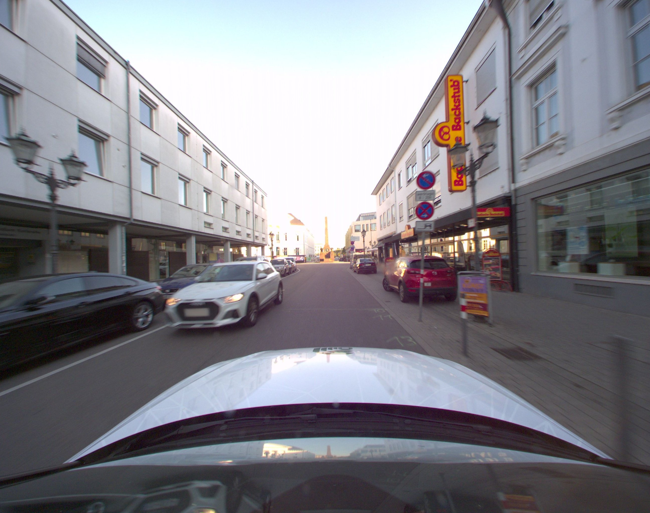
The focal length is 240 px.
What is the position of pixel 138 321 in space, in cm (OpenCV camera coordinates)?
(-425, 145, 540)

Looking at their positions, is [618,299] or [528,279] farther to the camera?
[528,279]

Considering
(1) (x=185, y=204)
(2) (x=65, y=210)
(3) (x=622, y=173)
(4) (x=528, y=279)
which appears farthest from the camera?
(1) (x=185, y=204)

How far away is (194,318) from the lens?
517 centimetres

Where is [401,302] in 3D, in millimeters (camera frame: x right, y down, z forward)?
(2347, 1554, 7987)

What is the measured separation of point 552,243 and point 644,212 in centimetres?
316

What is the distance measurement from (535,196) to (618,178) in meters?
2.04

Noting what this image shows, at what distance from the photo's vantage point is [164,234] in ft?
57.5

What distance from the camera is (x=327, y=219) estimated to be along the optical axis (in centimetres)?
6207

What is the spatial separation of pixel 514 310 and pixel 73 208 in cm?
1591

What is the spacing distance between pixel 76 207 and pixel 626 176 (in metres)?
18.1

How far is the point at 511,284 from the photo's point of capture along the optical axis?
9261mm

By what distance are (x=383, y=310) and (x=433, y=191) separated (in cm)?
336

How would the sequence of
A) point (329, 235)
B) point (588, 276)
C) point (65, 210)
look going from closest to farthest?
1. point (588, 276)
2. point (65, 210)
3. point (329, 235)

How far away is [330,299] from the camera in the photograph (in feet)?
29.1

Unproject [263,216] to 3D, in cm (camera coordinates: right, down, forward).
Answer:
(-982, -562, 3604)

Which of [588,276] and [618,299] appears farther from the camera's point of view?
[588,276]

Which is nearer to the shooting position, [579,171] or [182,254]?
[579,171]

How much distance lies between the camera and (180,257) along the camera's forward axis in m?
21.2

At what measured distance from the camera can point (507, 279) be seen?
379 inches

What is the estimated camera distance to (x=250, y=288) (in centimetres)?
558

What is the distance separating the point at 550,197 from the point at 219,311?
35.2ft

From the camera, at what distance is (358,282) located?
46.9 feet
